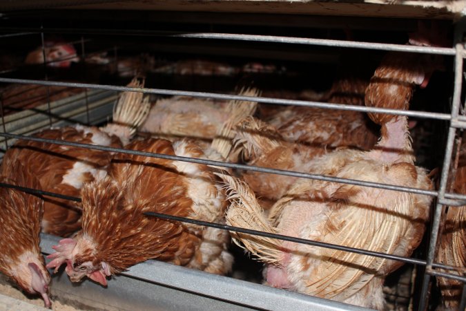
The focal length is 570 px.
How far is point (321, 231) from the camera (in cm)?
80.2
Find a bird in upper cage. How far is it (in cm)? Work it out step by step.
Location: (347, 204)
Edge pixels: (289, 289), (436, 67)
Apparent span = √((436 - 289)² + (289 - 67)²) = 266 px
Real span ≈ 37.9 cm
Depth = focal length × real span / apparent span = 570 × 37.9 / 266 = 81.2 cm
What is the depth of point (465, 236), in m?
0.776
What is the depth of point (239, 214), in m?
0.795
